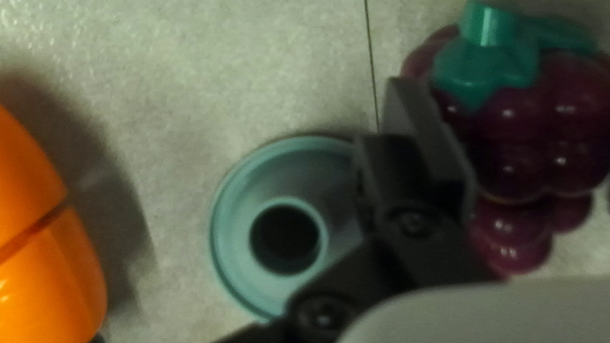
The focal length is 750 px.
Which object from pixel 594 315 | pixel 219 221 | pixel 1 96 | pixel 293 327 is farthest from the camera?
pixel 219 221

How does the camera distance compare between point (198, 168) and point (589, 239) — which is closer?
point (198, 168)

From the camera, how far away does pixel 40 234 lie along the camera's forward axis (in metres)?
0.166

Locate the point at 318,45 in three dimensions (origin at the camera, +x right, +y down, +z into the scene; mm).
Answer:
(3, -32, 190)

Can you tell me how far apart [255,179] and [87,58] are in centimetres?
5.3

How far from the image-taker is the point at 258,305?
21.2cm

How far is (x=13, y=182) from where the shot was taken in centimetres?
16.2

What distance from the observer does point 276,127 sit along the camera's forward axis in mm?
197

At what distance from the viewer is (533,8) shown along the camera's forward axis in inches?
7.74

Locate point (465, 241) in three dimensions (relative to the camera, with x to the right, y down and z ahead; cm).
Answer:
(2.3, 1.0, 11.6)

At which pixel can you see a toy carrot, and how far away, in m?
(3, 221), 0.161 m

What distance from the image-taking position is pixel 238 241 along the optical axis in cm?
19.7

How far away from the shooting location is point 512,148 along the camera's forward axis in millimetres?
159

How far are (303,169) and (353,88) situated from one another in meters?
0.025

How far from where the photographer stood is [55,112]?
0.183 metres

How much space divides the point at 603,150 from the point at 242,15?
84 millimetres

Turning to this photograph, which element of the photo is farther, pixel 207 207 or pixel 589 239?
pixel 589 239
